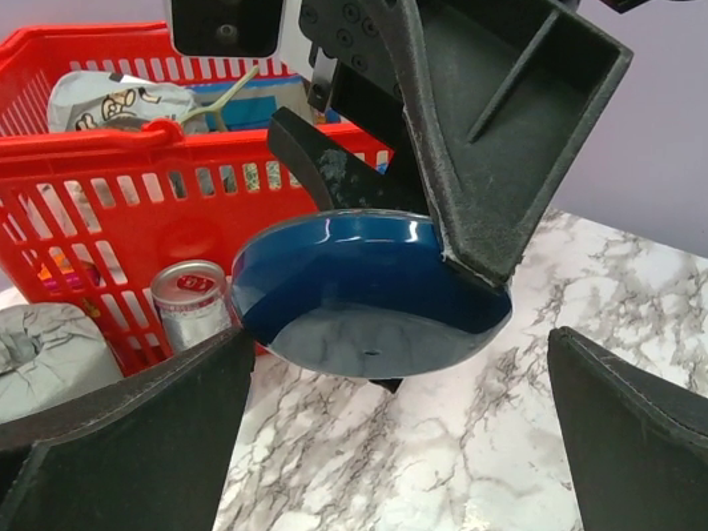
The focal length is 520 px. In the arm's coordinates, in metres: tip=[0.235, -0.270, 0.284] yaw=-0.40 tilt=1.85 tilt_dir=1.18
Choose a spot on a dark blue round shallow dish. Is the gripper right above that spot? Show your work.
Dark blue round shallow dish: pixel (348, 293)
Spot straight below the gripper: below the image
Error right in the image ≈ -0.010 m
Error up in the image ≈ -0.022 m (measured parallel to the ground, though from here the point appears above the landing spot)
Image right, in the arm's axes = (cos(yaw), sin(yaw)) = (cos(-0.40), sin(-0.40)) = (0.921, -0.389)
Image up, in the arm's axes = (-sin(yaw), cos(yaw)) = (0.389, 0.921)
Move = error right × image right + error up × image up = -0.010 × (0.921, -0.389) + (-0.022) × (0.389, 0.921) = (-0.018, -0.016) m
Goal = tip + move = (0.235, -0.270) + (-0.018, -0.016) = (0.217, -0.286) m
Distance to move = √((-0.018)² + (-0.016)²) = 0.024 m
Lined up (within 0.02 m)? 0.024 ≥ 0.02, so no
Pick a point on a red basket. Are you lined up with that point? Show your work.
Red basket: pixel (49, 177)
Spot straight below the gripper: below the image
Error right in the image ≈ -0.223 m
Error up in the image ≈ 0.185 m
Image right, in the arm's axes = (cos(yaw), sin(yaw)) = (cos(-0.40), sin(-0.40)) = (0.921, -0.389)
Image up, in the arm's axes = (-sin(yaw), cos(yaw)) = (0.389, 0.921)
Move = error right × image right + error up × image up = -0.223 × (0.921, -0.389) + 0.185 × (0.389, 0.921) = (-0.133, 0.257) m
Goal = tip + move = (0.235, -0.270) + (-0.133, 0.257) = (0.102, -0.013) m
Distance to move = √((-0.133)² + 0.257²) = 0.289 m
Lined up (within 0.02 m)? 0.289 ≥ 0.02, so no
